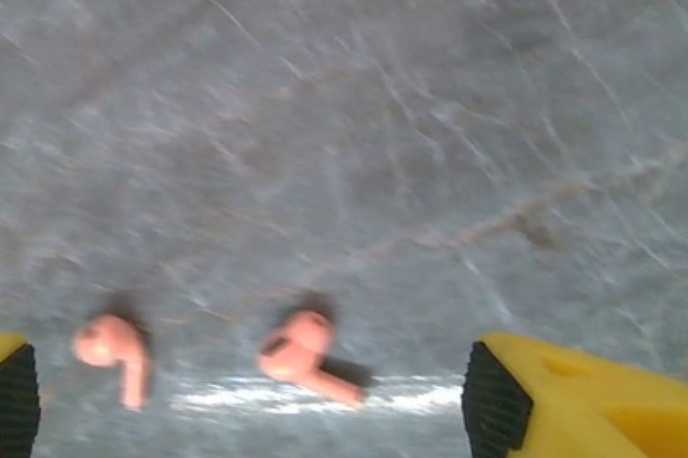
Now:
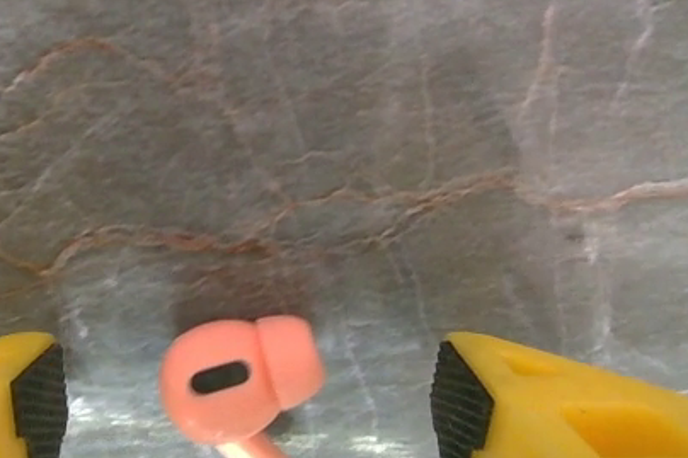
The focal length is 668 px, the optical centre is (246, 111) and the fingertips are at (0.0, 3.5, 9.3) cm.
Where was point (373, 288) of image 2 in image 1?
[369, 304]
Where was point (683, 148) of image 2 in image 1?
[488, 202]
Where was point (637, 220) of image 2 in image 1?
[487, 244]
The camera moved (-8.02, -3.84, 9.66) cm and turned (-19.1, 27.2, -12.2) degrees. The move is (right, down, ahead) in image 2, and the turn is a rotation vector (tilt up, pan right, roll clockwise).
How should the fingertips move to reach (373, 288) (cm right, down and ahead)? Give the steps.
In image 1: (369, 304)
Lens distortion: small
Corrected for the turn = (369, 304) rotated by (19.1, -27.2, 12.2) degrees = (26, 63)
Disparity in x = 26 - 373 = -347 px
Pixels from centre = 26 - 246 = -220 px
Depth = (focal length * move right - pixels from centre * move ahead) / disparity = (668 * (-8.02) - (-220) * 9.66) / (-347) = (-5357.36 - (-2125.2)) / (-347) = -3232.16 / (-347) = 9.3 cm
Right of the camera = (x - centre x) * depth / focal length = (373 - 246) * 9.3 / 668 = 1.8 cm
Down from the camera = (y - centre y) * depth / focal length = (288 - 111) * 9.3 / 668 = 2.5 cm
From the fingertips = (right, down, depth) - fingertips = (1.8, 2.5, 9.3) - (0.0, 3.5, 9.3) = (1.8, -1.0, 0.0) cm
Would closing now pinch that exact spot? yes
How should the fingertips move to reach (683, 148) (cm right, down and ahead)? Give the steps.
In image 1: (488, 202)
Lens distortion: small
Corrected for the turn = (488, 202) rotated by (19.1, -27.2, 12.2) degrees = (161, -11)
Disparity in x = 161 - 683 = -522 px
Pixels from centre = 161 - 246 = -85 px
Depth = (focal length * move right - pixels from centre * move ahead) / disparity = (668 * (-8.02) - (-85) * 9.66) / (-522) = (-5357.36 - (-821.1)) / (-522) = -4536.26 / (-522) = 8.7 cm
Right of the camera = (x - centre x) * depth / focal length = (683 - 246) * 8.7 / 668 = 5.7 cm
Down from the camera = (y - centre y) * depth / focal length = (148 - 111) * 8.7 / 668 = 0.5 cm
From the fingertips = (right, down, depth) - fingertips = (5.7, 0.5, 8.7) - (0.0, 3.5, 9.3) = (5.7, -3.0, -0.6) cm
Would closing now pinch that exact spot? no
